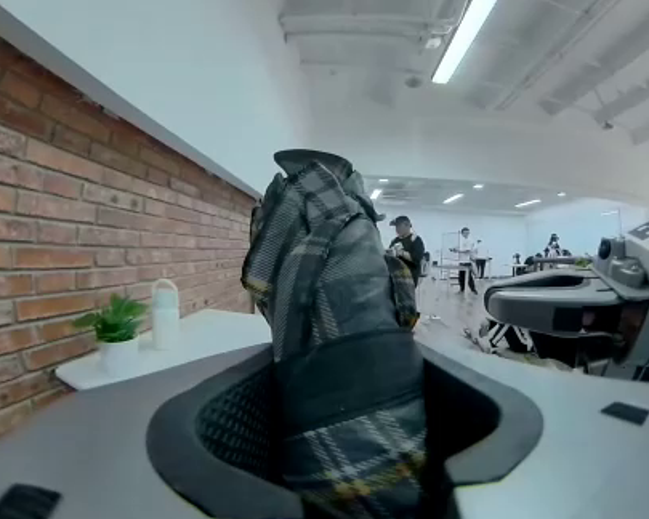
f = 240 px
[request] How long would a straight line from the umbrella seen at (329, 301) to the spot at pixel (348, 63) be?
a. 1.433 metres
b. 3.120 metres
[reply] b. 3.120 metres
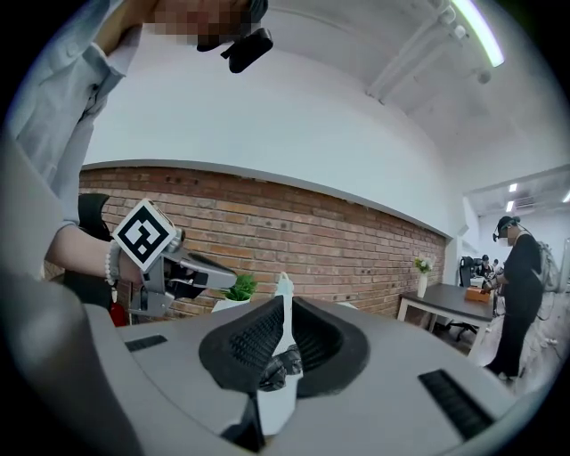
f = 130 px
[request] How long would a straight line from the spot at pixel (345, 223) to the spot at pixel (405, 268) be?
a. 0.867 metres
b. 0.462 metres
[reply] a. 0.867 metres
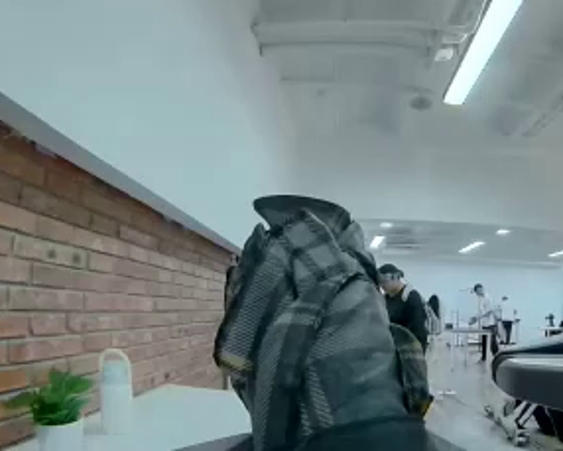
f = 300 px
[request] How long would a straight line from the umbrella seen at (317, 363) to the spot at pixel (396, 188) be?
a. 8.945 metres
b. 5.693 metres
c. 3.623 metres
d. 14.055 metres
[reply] c. 3.623 metres
